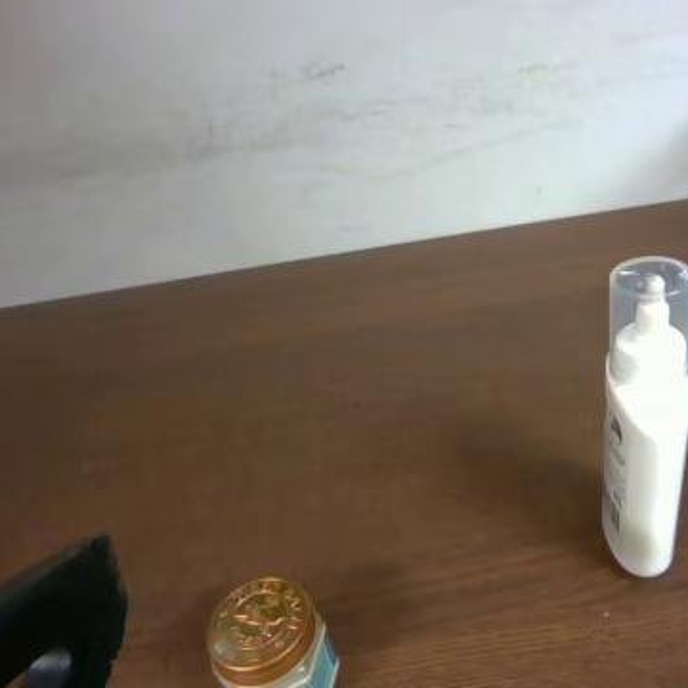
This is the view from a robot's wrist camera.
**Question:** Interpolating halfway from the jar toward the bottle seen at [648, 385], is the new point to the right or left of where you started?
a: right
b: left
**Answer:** a

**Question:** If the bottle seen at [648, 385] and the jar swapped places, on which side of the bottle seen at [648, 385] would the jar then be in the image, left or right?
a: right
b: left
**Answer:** a

